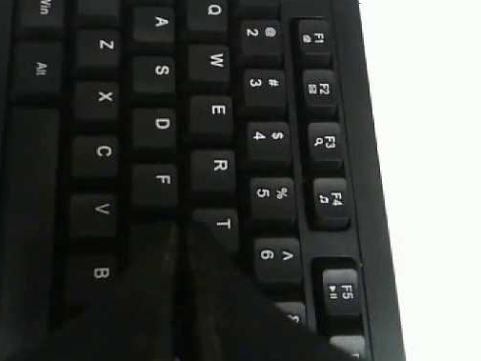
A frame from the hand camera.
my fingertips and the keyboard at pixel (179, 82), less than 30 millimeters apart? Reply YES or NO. NO
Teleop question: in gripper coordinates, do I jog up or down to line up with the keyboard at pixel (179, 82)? up
